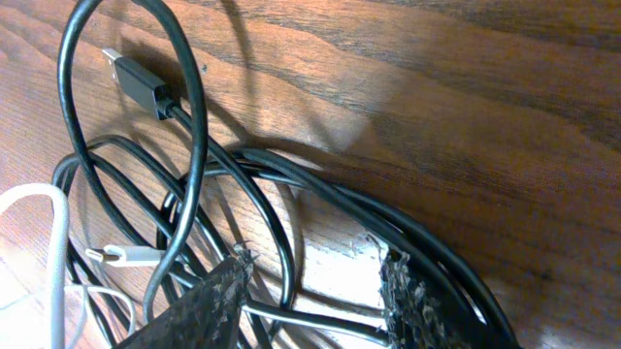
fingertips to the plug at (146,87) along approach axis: 5 cm
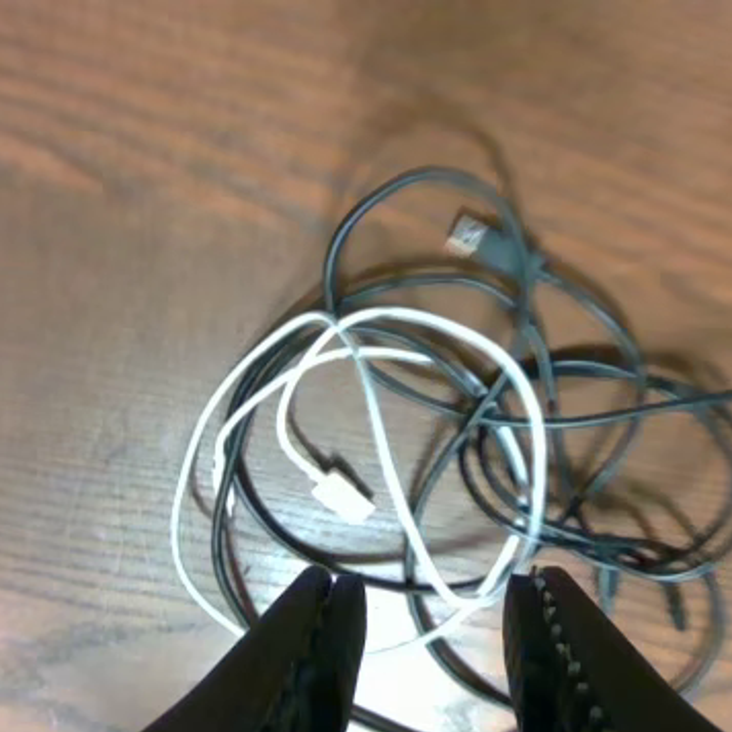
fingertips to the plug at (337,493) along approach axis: 17 cm
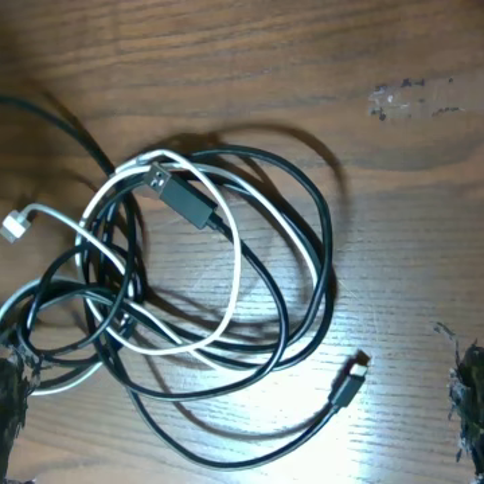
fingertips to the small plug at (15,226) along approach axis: 18 cm
